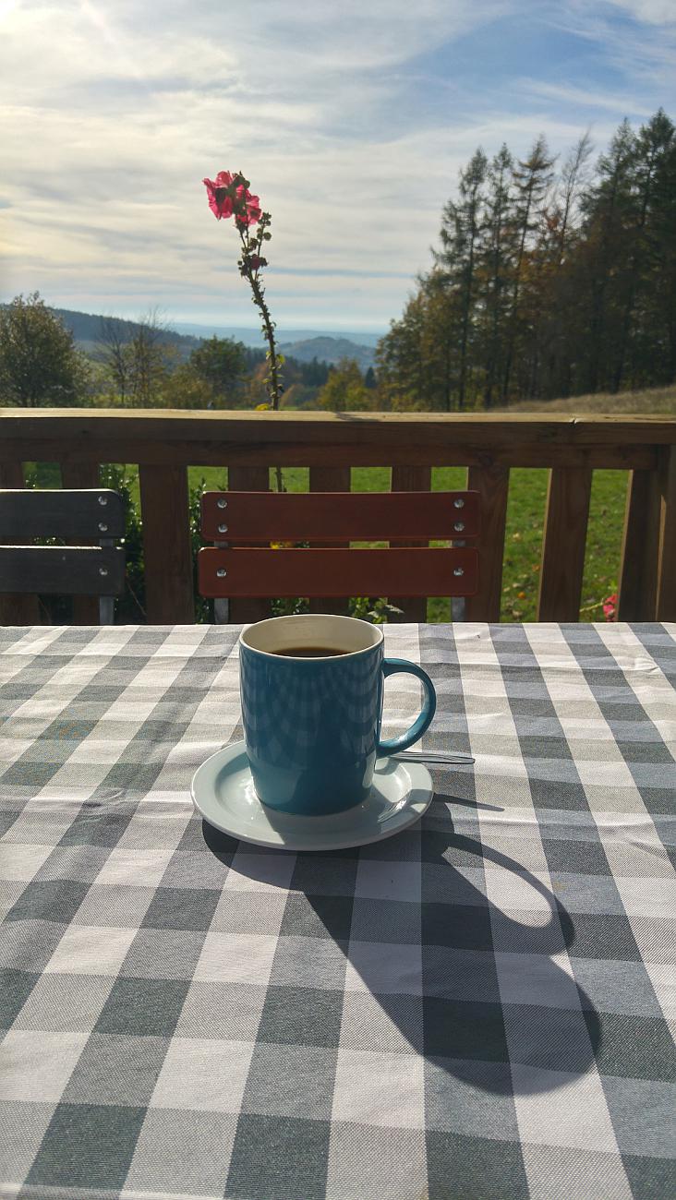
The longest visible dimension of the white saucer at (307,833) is 0.157 m.
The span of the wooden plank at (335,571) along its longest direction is 0.364 m.
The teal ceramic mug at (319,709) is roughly 0.124 m across.
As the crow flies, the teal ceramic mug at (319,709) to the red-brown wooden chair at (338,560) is 0.712 m.
